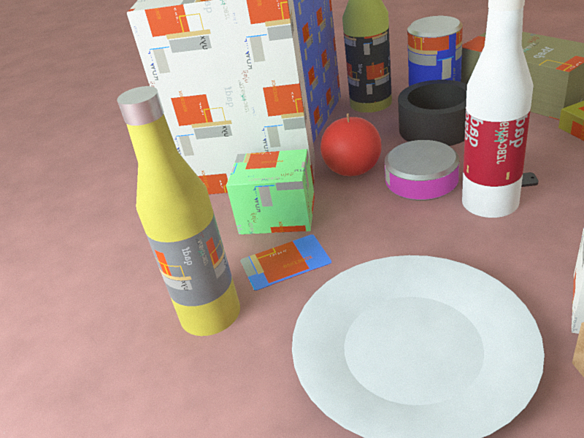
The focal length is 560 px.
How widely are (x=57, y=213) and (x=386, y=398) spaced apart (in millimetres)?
504

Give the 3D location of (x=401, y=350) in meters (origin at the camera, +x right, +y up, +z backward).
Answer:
(0.092, -0.111, -0.477)

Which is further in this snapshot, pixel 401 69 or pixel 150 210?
pixel 401 69

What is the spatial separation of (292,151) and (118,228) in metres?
0.23

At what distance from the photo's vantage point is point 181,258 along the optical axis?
0.47 metres

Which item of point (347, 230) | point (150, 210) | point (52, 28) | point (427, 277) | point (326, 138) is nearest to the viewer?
point (150, 210)

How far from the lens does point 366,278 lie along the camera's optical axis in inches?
21.22

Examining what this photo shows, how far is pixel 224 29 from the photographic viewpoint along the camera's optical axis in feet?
1.93

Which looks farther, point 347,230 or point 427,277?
point 347,230

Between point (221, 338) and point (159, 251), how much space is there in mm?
108

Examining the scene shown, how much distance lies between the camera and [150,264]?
0.62 m

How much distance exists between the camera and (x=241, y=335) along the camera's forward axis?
1.712 ft

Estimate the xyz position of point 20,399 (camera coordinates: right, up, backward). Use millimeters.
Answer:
(-241, -160, -500)

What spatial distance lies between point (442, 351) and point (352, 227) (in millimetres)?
193

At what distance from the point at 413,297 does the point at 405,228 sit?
10.8 cm

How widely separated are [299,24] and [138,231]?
320 mm

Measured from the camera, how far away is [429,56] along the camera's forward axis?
0.77m

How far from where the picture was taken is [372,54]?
780 millimetres

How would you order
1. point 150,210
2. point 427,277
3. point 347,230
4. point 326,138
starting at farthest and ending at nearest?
point 326,138 → point 347,230 → point 427,277 → point 150,210

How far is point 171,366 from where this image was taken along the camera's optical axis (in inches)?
19.86

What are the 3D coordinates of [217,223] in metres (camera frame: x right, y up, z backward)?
(-0.088, -0.005, -0.668)

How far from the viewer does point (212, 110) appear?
0.65 meters
